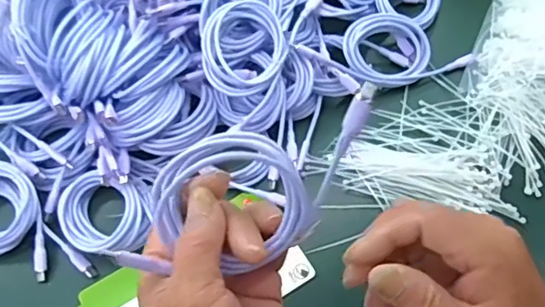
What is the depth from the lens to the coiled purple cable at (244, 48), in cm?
48.4
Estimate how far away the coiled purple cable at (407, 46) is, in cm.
53.1
